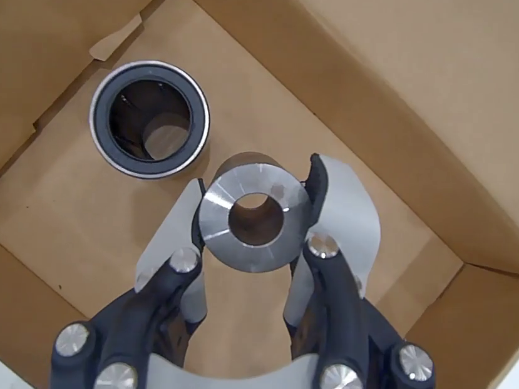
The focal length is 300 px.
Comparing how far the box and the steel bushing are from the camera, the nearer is the steel bushing.
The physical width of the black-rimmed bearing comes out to 5 centimetres.
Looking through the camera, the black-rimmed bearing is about 13 centimetres away.
